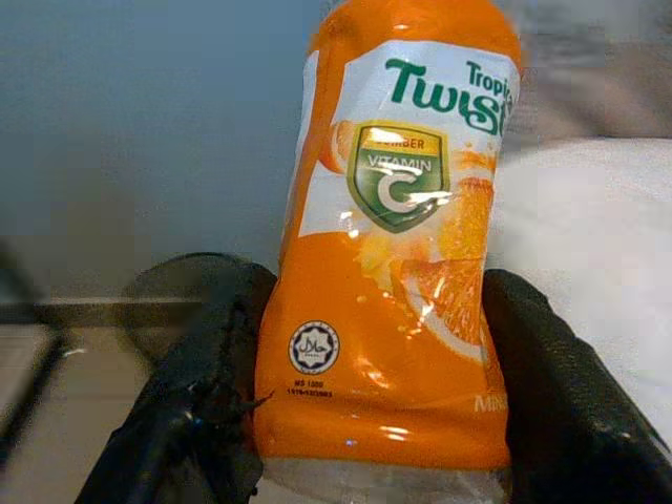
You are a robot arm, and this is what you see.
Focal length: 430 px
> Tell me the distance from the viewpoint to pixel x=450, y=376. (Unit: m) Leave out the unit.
0.067
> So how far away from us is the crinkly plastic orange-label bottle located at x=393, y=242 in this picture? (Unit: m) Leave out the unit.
0.075
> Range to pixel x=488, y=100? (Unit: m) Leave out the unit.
0.089
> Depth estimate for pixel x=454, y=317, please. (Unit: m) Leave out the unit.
0.072
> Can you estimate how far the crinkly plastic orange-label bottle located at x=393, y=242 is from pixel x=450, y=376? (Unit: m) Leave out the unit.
0.024
